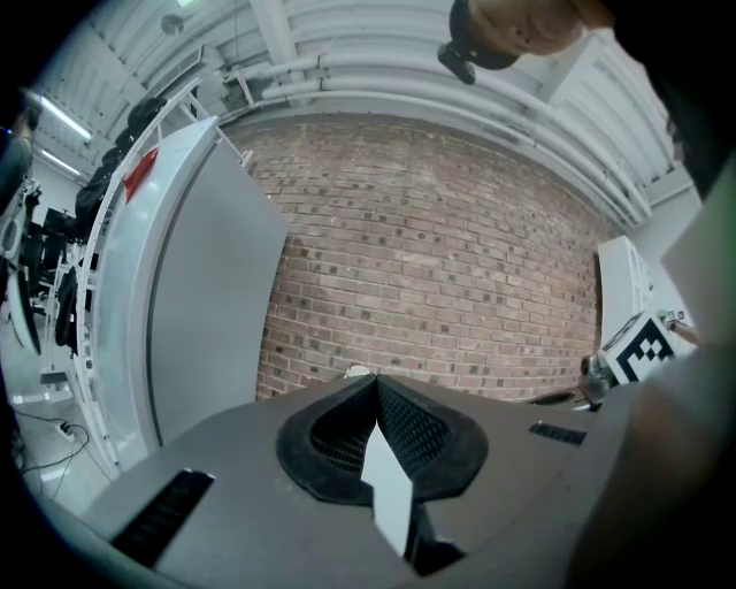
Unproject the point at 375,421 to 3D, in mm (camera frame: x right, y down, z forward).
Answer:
(4, 89, 101)

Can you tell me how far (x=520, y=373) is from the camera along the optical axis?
671mm

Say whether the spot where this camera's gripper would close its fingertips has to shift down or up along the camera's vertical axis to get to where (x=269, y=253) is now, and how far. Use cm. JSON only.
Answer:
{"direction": "up", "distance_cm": 20.2}

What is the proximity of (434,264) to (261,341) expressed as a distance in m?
0.88

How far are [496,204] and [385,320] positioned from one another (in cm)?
89.5

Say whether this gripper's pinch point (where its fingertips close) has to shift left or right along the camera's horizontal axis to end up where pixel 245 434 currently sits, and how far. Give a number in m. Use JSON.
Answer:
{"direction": "left", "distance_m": 0.052}

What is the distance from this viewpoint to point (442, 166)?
2.716 ft

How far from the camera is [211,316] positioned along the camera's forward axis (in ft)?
1.26

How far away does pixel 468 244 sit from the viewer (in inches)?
30.04

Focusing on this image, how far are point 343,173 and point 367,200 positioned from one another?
23.6 centimetres

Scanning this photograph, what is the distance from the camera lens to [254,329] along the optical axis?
60.5 cm

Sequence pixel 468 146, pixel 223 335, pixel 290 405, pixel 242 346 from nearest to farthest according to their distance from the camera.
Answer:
pixel 290 405 → pixel 223 335 → pixel 242 346 → pixel 468 146

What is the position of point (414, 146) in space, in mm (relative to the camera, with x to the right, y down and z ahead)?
(271, -875, 852)

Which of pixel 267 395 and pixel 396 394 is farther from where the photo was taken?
pixel 267 395

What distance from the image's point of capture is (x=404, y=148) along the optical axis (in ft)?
2.79

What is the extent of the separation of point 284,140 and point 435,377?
5.488 ft

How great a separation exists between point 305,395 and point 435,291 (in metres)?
0.74

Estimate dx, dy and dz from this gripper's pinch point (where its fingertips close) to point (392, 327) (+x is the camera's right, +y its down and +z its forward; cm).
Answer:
(9.0, 10.1, 61.4)

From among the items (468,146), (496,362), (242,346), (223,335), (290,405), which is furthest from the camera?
(468,146)

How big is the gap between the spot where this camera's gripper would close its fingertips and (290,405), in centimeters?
6.2

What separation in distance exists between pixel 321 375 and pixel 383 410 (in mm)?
712

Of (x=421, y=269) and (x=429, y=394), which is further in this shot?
(x=421, y=269)

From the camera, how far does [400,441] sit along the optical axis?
0.253ft

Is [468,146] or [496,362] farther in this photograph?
[468,146]

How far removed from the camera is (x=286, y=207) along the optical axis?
813 millimetres

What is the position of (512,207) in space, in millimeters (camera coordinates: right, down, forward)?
(834, -490, 787)

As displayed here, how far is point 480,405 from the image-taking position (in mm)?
63
